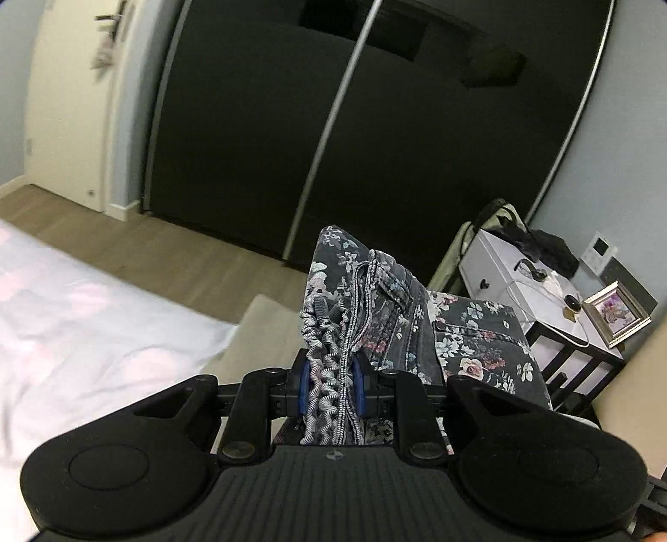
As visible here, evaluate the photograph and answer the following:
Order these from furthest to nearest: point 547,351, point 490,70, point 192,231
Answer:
point 192,231 > point 490,70 > point 547,351

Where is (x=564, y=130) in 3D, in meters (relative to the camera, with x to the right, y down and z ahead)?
(0.892, -0.554, 0.891)

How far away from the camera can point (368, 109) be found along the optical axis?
0.99m

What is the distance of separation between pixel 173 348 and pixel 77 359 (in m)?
0.13

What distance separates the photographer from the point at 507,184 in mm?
1038

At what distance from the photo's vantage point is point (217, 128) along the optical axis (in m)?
1.08

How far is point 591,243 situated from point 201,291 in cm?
137.0

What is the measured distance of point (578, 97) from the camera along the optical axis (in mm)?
809

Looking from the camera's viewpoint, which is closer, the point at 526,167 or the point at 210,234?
the point at 526,167

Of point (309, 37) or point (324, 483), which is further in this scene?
point (309, 37)

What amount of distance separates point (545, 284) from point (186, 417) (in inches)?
31.37

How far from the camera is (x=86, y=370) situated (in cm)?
26.5

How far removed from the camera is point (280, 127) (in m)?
1.05

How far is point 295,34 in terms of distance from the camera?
0.87 metres

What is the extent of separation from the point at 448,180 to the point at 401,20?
61.9cm

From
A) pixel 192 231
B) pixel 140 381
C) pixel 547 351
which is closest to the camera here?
pixel 140 381

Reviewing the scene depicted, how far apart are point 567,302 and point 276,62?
3.824ft

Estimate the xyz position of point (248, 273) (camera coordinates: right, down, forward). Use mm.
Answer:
(-347, 9, 1257)

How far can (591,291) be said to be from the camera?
0.71m

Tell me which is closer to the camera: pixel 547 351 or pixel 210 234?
pixel 547 351

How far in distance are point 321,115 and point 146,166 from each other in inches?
33.34

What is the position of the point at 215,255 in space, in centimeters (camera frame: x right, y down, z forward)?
(-50.3, -6.8, 128.0)

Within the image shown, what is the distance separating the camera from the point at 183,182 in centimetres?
121.4
